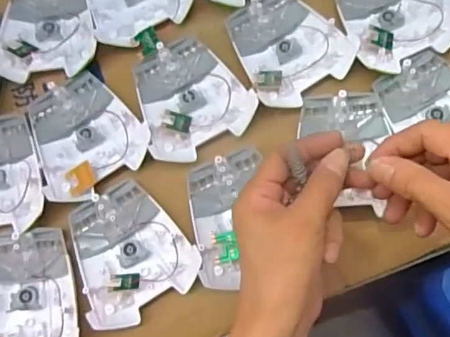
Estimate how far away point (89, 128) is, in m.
0.42
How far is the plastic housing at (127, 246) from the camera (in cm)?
40.8
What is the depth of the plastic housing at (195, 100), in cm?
43.5
